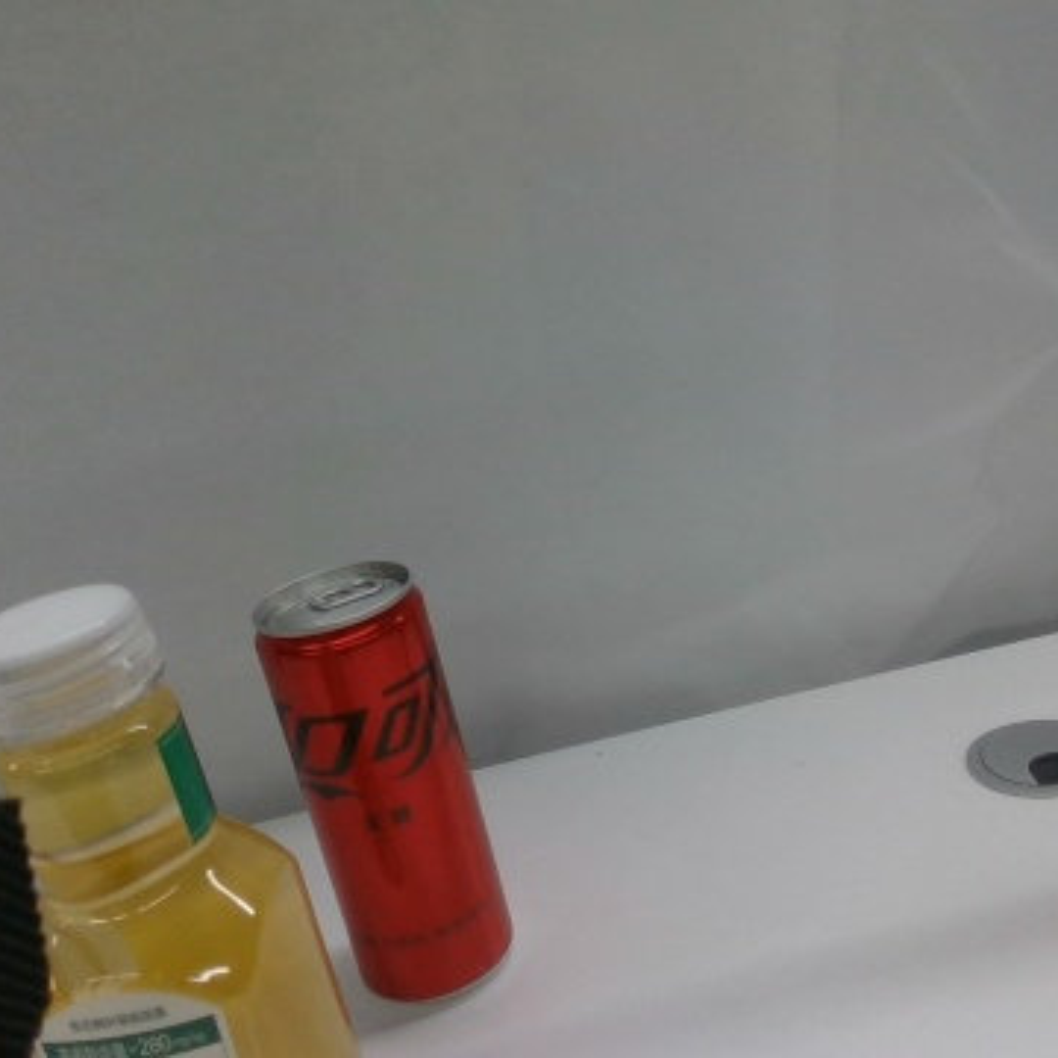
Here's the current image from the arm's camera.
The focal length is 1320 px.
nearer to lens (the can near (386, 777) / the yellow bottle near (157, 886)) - the yellow bottle
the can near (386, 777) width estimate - 5.3 cm
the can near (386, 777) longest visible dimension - 15.3 cm
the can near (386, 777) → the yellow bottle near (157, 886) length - 14.4 cm
